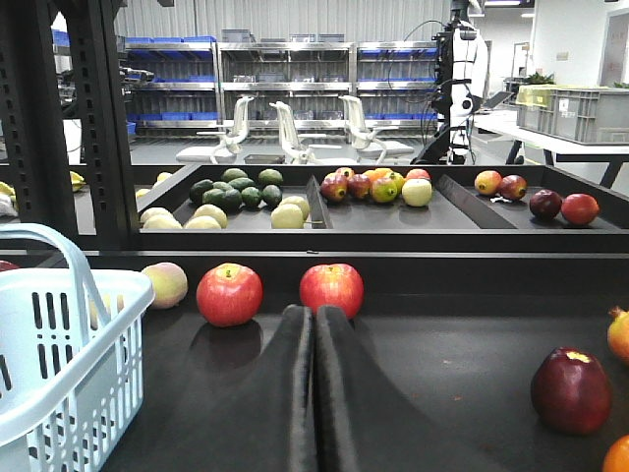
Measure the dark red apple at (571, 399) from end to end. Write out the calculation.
True size ~ 8.6 cm
Edge pixels: (571, 348), (571, 434)
Size in the image = 434 - 348 = 86 px
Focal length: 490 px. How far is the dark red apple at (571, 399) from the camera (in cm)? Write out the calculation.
Depth = focal length * true size / size in the image = 490 * 8.6 / 86 = 49.0 cm
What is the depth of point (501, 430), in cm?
52.7
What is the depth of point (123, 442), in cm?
51.4
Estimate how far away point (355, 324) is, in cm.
75.0
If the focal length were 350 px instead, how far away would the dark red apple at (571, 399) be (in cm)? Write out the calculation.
Depth = focal length * true size / size in the image = 350 * 8.6 / 86 = 35.0 cm
